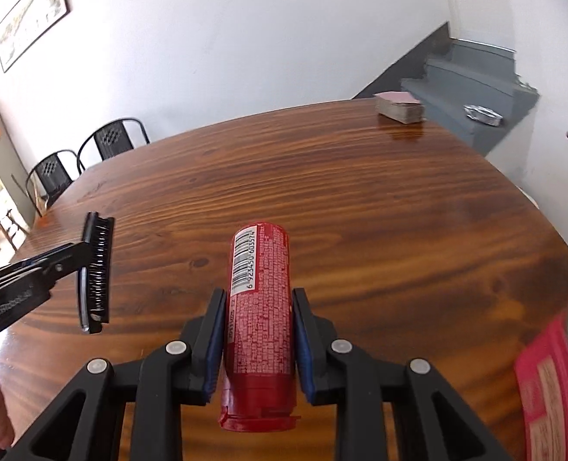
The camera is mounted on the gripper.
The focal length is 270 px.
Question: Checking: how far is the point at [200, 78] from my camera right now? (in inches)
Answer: around 61.9 inches

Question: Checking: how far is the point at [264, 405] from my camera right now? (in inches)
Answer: around 2.9 inches

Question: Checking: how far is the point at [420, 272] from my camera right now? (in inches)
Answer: around 8.4 inches

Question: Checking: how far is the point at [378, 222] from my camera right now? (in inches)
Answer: around 10.7 inches

